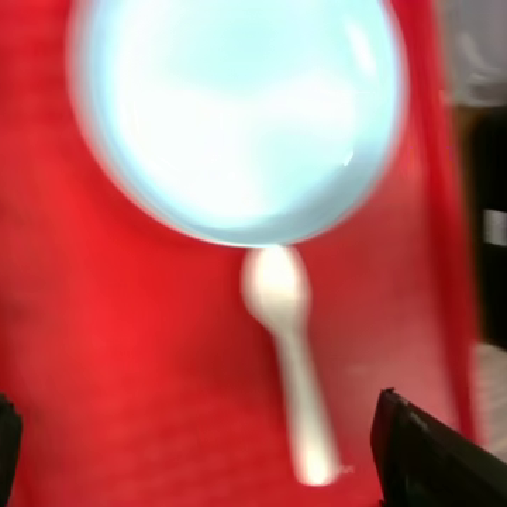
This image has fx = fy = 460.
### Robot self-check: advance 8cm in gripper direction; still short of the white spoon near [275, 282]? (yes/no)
Yes.

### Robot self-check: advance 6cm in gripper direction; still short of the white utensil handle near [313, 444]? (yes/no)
Yes.

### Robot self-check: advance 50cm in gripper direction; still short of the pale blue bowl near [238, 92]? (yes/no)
No.

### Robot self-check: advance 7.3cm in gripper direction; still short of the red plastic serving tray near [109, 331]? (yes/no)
Yes.

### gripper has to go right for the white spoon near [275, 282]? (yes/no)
Yes.

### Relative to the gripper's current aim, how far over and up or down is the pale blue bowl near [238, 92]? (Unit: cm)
Right 2.4cm / up 4.1cm.

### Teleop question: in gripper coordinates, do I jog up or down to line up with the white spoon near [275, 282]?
Down.

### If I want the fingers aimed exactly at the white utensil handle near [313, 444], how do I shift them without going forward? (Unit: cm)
Right 7.3cm / down 15.7cm.

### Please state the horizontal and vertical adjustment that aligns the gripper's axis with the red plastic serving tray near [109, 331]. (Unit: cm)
Left 4.8cm / down 7.8cm.

